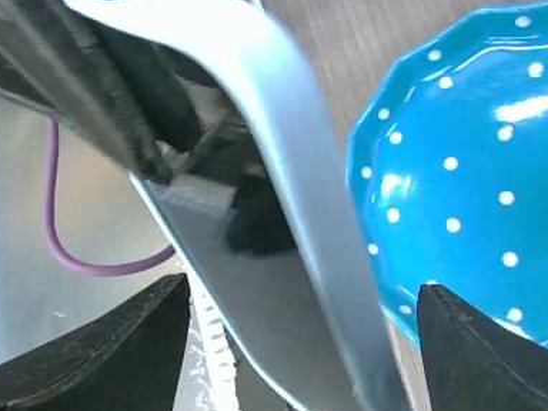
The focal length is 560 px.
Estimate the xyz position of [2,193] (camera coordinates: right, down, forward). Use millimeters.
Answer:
(-303, -13, 644)

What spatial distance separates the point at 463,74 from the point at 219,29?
27.1 centimetres

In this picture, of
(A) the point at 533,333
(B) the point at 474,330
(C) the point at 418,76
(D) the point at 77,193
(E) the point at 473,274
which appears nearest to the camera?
(B) the point at 474,330

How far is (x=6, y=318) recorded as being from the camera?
0.613 meters

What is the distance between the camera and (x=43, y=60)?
0.107 metres

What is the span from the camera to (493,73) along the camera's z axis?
303 millimetres

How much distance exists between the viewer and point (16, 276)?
1.998 ft

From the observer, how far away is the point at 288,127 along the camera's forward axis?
75 millimetres

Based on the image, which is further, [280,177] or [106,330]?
[106,330]

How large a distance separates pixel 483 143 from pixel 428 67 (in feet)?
0.182

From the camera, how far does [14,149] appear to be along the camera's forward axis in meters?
0.636

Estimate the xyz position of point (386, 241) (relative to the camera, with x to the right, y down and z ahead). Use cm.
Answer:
(6.8, 2.2, 33.3)

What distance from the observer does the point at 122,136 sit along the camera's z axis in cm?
10.5

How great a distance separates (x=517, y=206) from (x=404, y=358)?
0.370 feet

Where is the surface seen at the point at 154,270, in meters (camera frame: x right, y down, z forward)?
(-0.098, 0.054, 0.469)

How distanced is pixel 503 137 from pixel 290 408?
222mm

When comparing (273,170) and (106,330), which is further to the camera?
(106,330)

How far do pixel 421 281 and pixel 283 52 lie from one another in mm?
265

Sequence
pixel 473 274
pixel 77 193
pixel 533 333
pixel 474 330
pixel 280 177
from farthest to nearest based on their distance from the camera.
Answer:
pixel 77 193
pixel 473 274
pixel 533 333
pixel 474 330
pixel 280 177

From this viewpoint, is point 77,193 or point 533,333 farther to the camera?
point 77,193

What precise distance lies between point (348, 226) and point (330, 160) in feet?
0.043

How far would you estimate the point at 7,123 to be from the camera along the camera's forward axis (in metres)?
0.652

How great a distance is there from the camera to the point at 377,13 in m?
0.365
